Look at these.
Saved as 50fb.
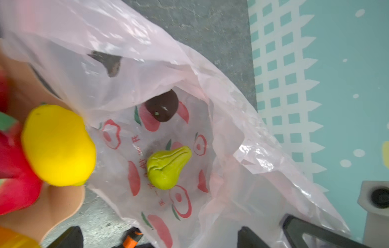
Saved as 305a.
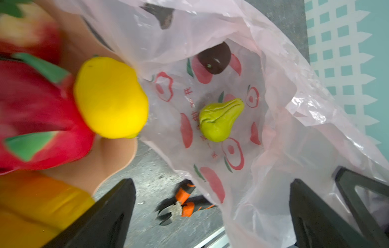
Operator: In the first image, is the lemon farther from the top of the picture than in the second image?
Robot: yes
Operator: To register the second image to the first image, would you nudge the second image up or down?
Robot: down
